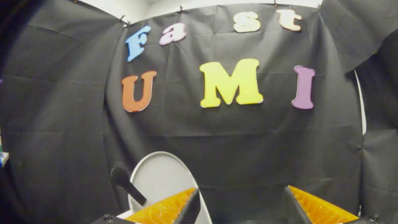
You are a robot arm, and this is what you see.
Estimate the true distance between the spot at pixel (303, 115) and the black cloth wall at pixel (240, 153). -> 480 millimeters
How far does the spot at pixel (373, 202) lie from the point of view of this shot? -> 390 millimeters
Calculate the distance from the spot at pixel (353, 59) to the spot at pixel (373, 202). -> 996 millimeters
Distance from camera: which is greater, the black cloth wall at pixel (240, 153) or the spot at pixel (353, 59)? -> the black cloth wall at pixel (240, 153)
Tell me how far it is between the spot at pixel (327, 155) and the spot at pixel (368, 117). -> 389 millimeters
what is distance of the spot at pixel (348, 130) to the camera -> 710 millimeters
